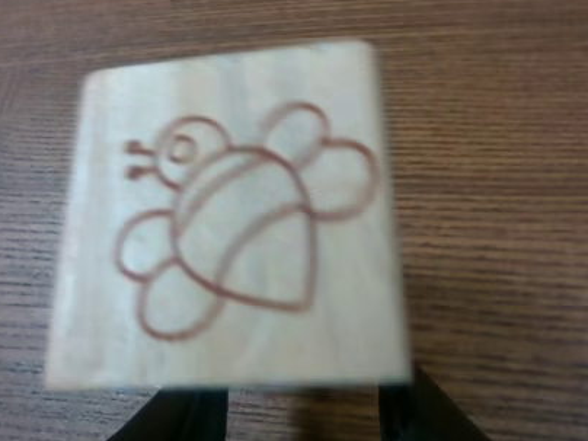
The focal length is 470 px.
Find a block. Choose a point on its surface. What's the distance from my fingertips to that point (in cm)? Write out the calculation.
Where the fingertips would meet: at (304, 367), depth: about 9.5 cm
Block: at (191, 208), depth: about 4.7 cm
Forward = object depth - fingertip depth = 4.7 - 9.5 = -4.8 cm
Right of the fingertips: about -1.1 cm
Down from the fingertips: about -3.3 cm
Straight-line distance = sqrt(forward^2 + right^2 + down^2) = sqrt((-4.8)^2 + (-1.1)^2 + (-3.3)^2) = 5.9 cm
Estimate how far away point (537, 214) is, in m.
0.127
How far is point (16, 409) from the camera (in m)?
0.126
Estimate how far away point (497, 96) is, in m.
0.144
